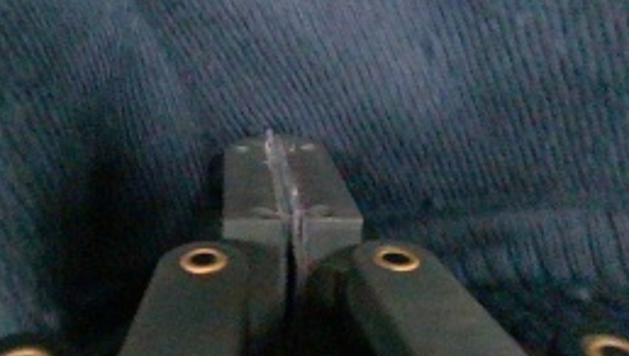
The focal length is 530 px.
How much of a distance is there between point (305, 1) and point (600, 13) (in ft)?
0.215

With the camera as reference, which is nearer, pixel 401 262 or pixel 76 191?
pixel 401 262

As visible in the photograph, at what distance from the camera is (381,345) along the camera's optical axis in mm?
69

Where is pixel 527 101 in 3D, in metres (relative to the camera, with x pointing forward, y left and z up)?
(0.136, -0.050, 0.018)

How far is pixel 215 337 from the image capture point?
0.062 metres

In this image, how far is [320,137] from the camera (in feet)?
0.429

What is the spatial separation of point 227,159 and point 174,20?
0.039 meters

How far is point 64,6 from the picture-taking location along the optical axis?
0.352ft

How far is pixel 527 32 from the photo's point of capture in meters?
0.131

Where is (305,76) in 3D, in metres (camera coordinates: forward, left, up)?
(0.131, 0.003, 0.024)

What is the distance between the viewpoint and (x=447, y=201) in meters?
0.132

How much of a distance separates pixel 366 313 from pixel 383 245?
1.5cm

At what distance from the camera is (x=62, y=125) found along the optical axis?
10.9 cm

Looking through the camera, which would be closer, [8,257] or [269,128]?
[8,257]

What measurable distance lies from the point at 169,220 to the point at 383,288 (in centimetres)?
6.4

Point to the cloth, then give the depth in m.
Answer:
(520,69), 0.133 m

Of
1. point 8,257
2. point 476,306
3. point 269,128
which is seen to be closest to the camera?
point 476,306

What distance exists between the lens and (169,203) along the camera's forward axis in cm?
12.1
